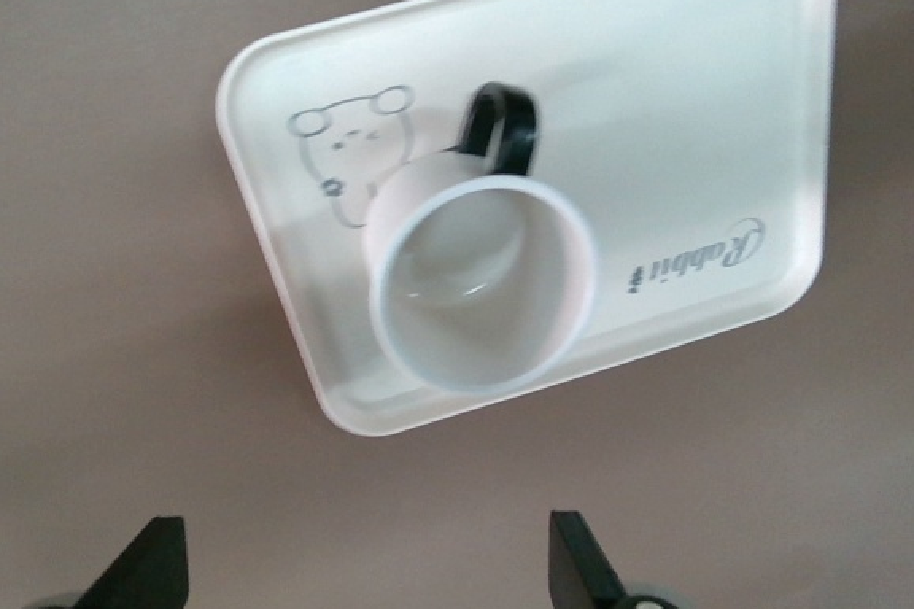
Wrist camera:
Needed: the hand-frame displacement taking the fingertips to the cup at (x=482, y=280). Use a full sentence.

The TCP reaches the cup at (x=482, y=280) after a tool-frame translation of 1.9 inches right, 2.1 inches up and 7.1 inches forward.

